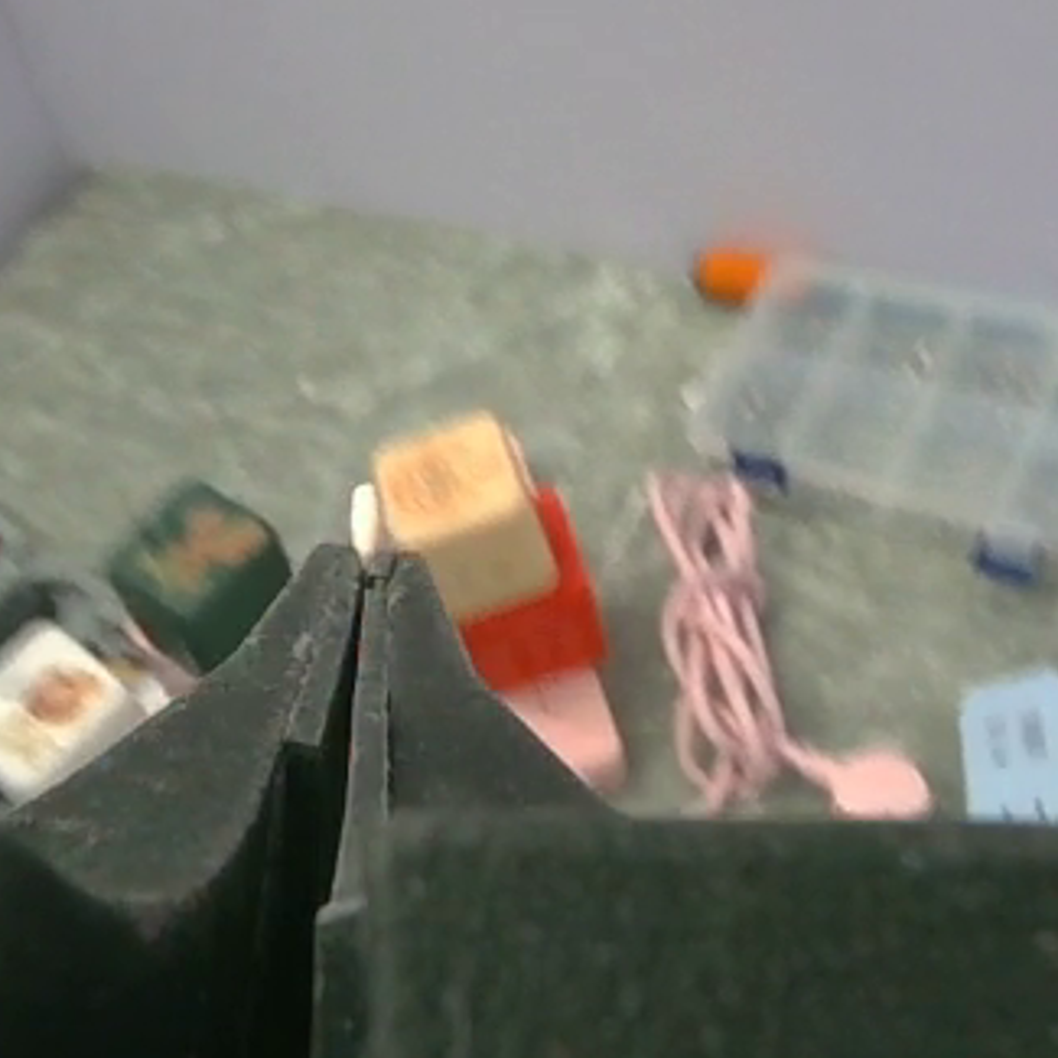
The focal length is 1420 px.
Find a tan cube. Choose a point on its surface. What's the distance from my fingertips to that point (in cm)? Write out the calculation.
Where the fingertips would meet: pixel (365, 575), depth ≈ 14.9 cm
Tan cube: pixel (457, 499), depth ≈ 56.2 cm
Ahead = object depth − fingertip depth = 56.2 − 14.9 = 41.3 cm
Right of the fingertips ≈ 2.1 cm
Down from the fingertips ≈ 2.2 cm
Total distance = √(ahead² + right² + down²) = √(41.3² + 2.1² + 2.2²) = 41.4 cm
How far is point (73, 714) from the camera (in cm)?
52.8
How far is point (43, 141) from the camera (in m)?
1.05
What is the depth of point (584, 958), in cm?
3.1
